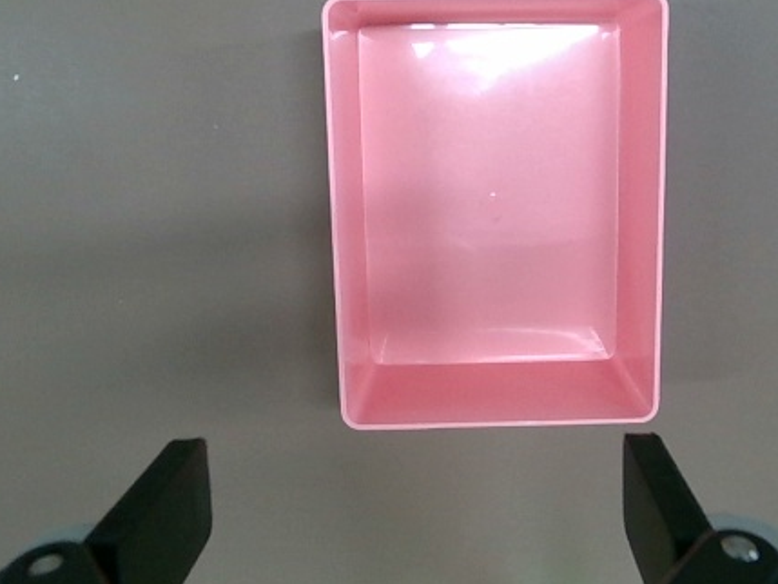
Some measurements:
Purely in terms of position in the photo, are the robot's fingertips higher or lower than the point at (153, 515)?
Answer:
Higher
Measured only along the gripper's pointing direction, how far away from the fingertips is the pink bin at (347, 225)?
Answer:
38.5 cm
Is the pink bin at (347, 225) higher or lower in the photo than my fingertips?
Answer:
Higher
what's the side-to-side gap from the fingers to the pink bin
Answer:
Left: 7.6 cm
